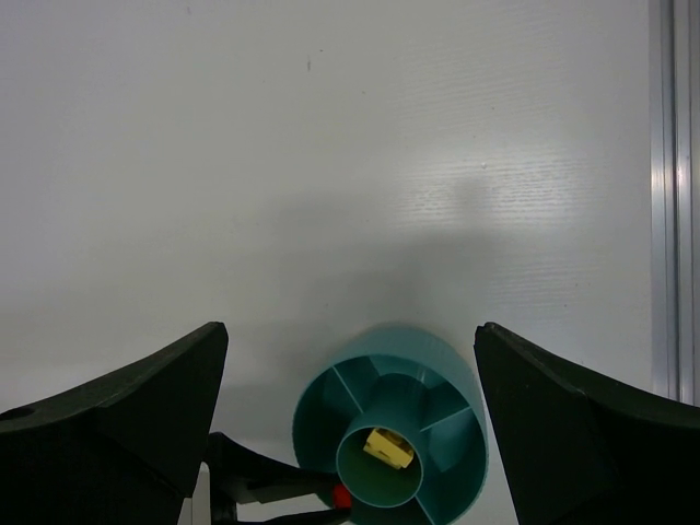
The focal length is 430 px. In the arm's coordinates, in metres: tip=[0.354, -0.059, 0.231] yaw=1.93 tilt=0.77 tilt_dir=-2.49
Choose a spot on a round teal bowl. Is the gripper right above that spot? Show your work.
Round teal bowl: pixel (397, 380)
Spot straight below the gripper: (426, 257)
Offset right in the image ≈ -0.020 m
Offset up in the image ≈ -0.104 m
Image right, in the arm's axes = (cos(yaw), sin(yaw)) = (cos(1.93), sin(1.93)) = (-0.352, 0.936)
Image up, in the arm's axes = (-sin(yaw), cos(yaw)) = (-0.936, -0.352)
Move = offset right × image right + offset up × image up = -0.020 × (-0.352, 0.936) + (-0.104) × (-0.936, -0.352) = (0.104, 0.018) m
Target = tip + move = (0.354, -0.059) + (0.104, 0.018) = (0.458, -0.041) m
Length of the move = √(0.104² + 0.018²) = 0.106 m
Lined up (within 0.02 m)? 0.106 ≥ 0.02, so no
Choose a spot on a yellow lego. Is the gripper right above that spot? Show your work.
Yellow lego: pixel (385, 443)
Spot straight below the gripper: (426, 257)
Offset right in the image ≈ -0.013 m
Offset up in the image ≈ -0.114 m
Image right, in the arm's axes = (cos(yaw), sin(yaw)) = (cos(1.93), sin(1.93)) = (-0.352, 0.936)
Image up, in the arm's axes = (-sin(yaw), cos(yaw)) = (-0.936, -0.352)
Move = offset right × image right + offset up × image up = -0.013 × (-0.352, 0.936) + (-0.114) × (-0.936, -0.352) = (0.111, 0.028) m
Target = tip + move = (0.354, -0.059) + (0.111, 0.028) = (0.465, -0.031) m
Length of the move = √(0.111² + 0.028²) = 0.114 m
Lined up (within 0.02 m)? 0.114 ≥ 0.02, so no
